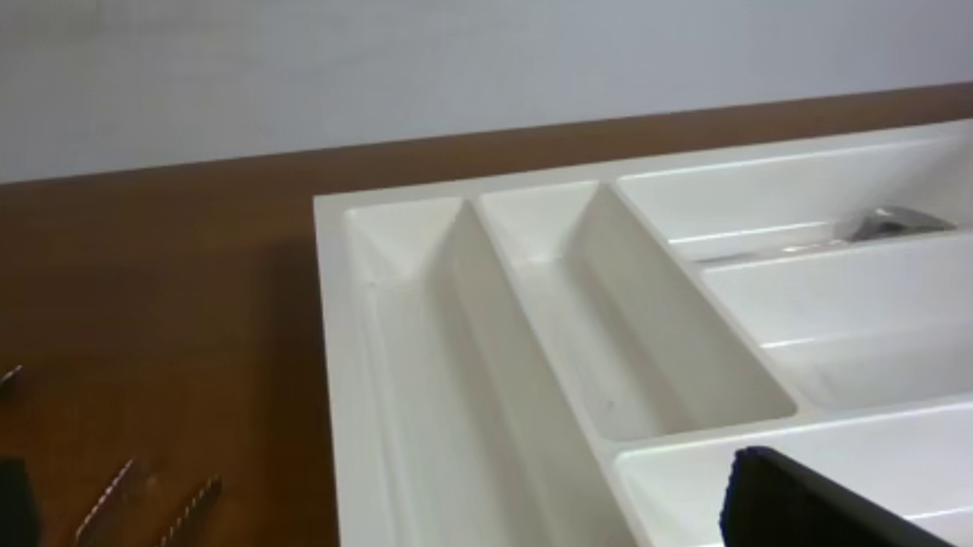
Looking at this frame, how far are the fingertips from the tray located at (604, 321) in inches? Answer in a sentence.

From the end effector fingertips to the tray located at (604, 321) it is 12.7 in.

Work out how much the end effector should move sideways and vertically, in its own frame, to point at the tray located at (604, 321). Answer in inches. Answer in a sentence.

Aligning the claw with the tray located at (604, 321) in the gripper's frame takes 4.7 in right and 5.7 in down.

